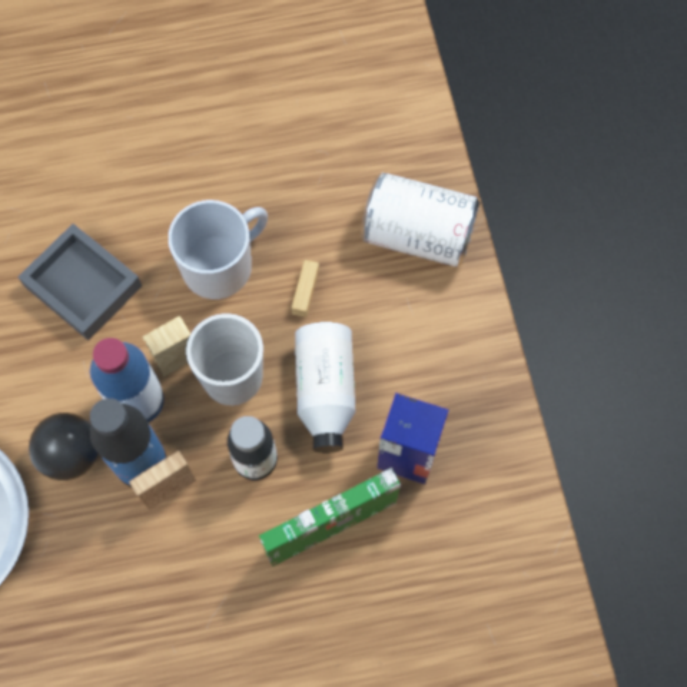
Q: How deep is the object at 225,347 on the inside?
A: 8.1cm
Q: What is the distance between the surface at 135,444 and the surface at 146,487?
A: 6.3cm
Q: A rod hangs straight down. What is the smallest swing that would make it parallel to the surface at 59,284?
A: 90°
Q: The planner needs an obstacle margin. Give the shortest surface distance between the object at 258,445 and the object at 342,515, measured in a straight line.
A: 6.5cm
